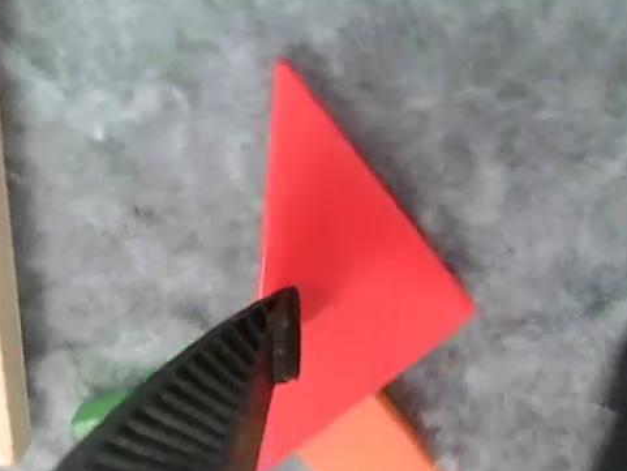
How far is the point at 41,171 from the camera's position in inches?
4.98

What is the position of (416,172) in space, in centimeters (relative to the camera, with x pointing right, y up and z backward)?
(2.1, 1.3, -11.9)

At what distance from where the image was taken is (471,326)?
136 mm

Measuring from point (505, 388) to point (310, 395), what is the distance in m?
0.048

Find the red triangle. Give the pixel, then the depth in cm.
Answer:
[347, 274], 12.4 cm

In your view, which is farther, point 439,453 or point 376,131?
point 439,453

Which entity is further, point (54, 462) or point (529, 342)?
point (54, 462)

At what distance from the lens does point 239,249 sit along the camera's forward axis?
0.433 feet

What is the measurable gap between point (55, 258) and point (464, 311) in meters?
0.092

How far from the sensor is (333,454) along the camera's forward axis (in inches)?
5.69

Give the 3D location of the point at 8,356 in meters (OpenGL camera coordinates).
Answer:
(-0.069, -0.027, -0.139)

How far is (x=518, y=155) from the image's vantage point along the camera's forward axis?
0.115 meters

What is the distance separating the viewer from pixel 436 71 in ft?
0.358

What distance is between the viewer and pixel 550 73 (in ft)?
0.352

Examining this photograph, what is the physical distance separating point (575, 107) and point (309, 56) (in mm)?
52

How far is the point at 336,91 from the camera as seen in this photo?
0.113m

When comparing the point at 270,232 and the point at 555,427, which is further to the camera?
the point at 555,427
